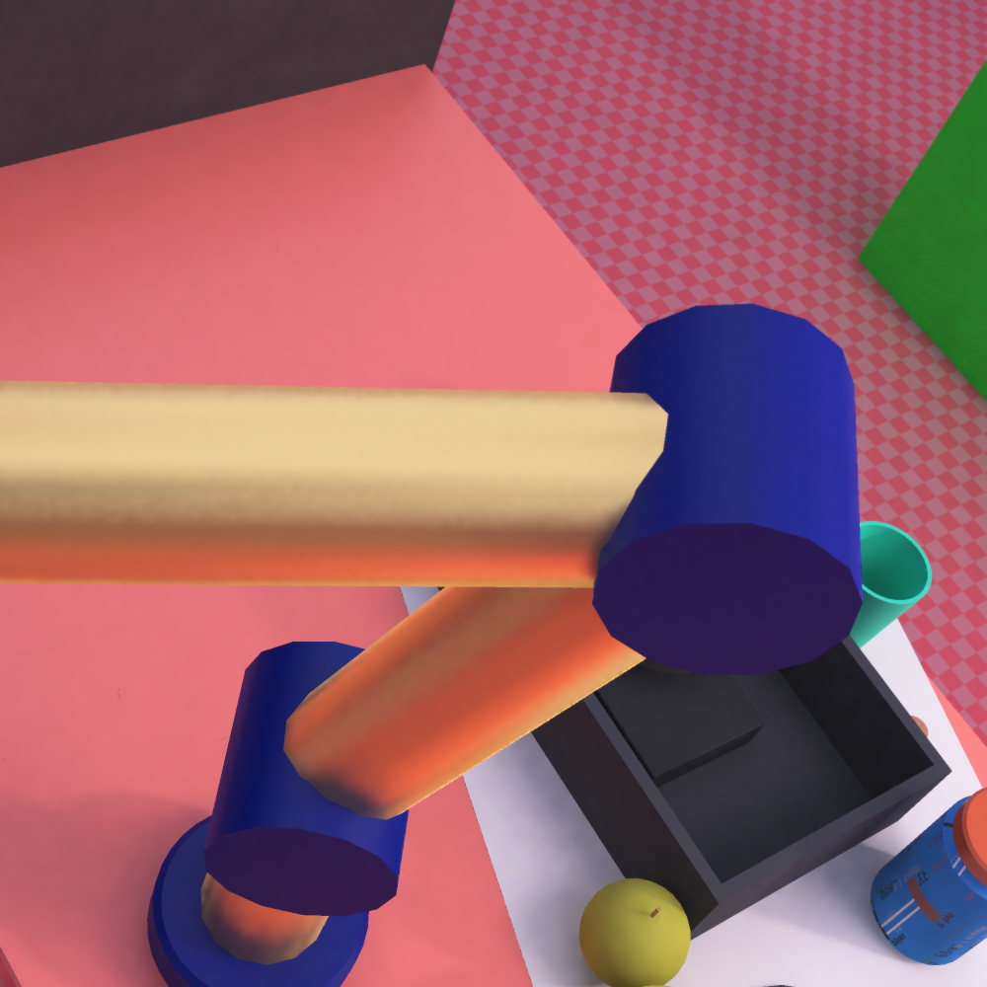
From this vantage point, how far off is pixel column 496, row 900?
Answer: Pixel column 496, row 900 appears at a camera distance of 1.012 meters.
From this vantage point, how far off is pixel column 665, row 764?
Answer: Pixel column 665, row 764 appears at a camera distance of 1.064 meters.
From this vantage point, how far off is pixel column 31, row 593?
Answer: Pixel column 31, row 593 appears at a camera distance of 1.045 meters.
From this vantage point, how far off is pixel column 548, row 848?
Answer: Pixel column 548, row 848 appears at a camera distance of 1.042 meters.
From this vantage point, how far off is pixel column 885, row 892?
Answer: Pixel column 885, row 892 appears at a camera distance of 1.060 meters.
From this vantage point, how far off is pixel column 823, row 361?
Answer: Pixel column 823, row 361 appears at a camera distance of 0.604 meters.
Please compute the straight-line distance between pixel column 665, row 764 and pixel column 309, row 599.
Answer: The actual distance between pixel column 665, row 764 and pixel column 309, row 599 is close to 0.253 meters.
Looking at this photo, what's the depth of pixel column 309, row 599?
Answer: Relative to the camera, pixel column 309, row 599 sits at a depth of 1.099 meters.
